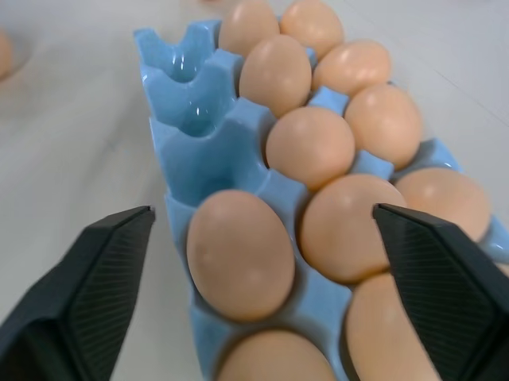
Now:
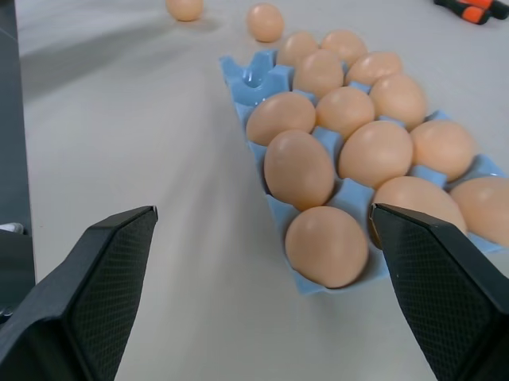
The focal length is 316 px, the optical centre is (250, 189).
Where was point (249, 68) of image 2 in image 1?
[180, 47]
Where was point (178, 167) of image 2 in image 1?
[69, 213]
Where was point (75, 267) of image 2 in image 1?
on the gripper
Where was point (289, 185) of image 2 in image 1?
[225, 293]
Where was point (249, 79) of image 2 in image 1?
[181, 64]
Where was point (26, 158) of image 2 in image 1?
out of view
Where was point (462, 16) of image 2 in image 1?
out of view
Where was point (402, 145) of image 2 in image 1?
hidden
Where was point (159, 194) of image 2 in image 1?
[36, 264]
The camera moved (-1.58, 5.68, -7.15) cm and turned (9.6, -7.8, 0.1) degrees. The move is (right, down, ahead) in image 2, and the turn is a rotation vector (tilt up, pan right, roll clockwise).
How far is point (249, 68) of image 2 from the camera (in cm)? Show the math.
Same point in image 1: (180, 47)
Lens distortion: small
Corrected for the turn = (180, 47) rotated by (-9.6, 7.8, -0.1) degrees = (227, 109)
Disparity in y = 109 - 68 = 41 px
Pixels from centre = 109 - 189 = -80 px
Depth = (focal length * move down - pixels from centre * move ahead) / disparity = (316 * 5.68 - (-80) * (-7.15)) / 41 = (1794.88 - 572) / 41 = 1222.88 / 41 = 29.8 cm
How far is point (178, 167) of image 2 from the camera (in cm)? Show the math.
Same point in image 1: (69, 213)
Lens distortion: small
Corrected for the turn = (69, 213) rotated by (-9.6, 7.8, -0.1) degrees = (119, 264)
Disparity in y = 264 - 167 = 97 px
Pixels from centre = 264 - 189 = 75 px
Depth = (focal length * move down - pixels from centre * move ahead) / disparity = (316 * 5.68 - 75 * (-7.15)) / 97 = (1794.88 - (-536.25)) / 97 = 2331.13 / 97 = 24.0 cm
